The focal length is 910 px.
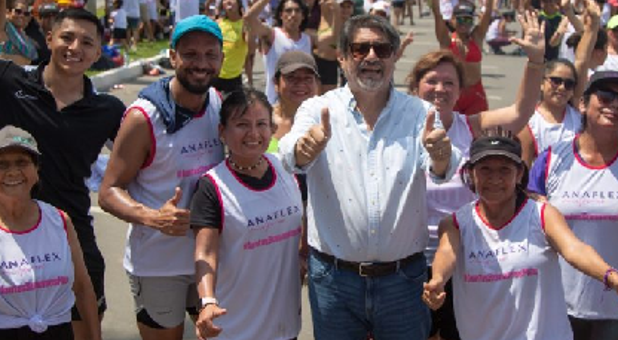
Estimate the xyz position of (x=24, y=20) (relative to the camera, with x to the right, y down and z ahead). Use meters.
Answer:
(-2.86, -1.51, 9.30)

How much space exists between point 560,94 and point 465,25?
139 inches

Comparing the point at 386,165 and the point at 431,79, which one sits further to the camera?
the point at 431,79

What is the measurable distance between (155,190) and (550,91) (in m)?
2.58

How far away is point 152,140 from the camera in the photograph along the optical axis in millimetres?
3887

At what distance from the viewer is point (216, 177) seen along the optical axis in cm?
368

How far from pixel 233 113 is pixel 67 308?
100 cm

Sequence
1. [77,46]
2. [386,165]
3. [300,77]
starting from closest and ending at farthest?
[386,165]
[77,46]
[300,77]

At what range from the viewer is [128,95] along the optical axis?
14.5 meters

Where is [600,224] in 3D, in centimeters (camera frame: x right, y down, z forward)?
(125, 24, 381)

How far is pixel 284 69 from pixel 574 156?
179 cm

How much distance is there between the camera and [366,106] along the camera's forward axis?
352cm

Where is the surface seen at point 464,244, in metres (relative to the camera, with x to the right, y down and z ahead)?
(0.62, 0.30, 3.61)

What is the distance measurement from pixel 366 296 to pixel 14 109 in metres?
1.80

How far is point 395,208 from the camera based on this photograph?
11.1ft

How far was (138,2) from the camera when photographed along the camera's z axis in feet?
65.7

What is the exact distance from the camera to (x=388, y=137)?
3.46 m

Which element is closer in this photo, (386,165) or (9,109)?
(386,165)

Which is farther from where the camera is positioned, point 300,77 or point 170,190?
point 300,77

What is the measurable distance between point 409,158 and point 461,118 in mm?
1097

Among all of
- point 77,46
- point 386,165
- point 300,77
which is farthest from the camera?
point 300,77

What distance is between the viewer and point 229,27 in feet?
35.0

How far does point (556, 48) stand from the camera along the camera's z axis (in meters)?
12.2
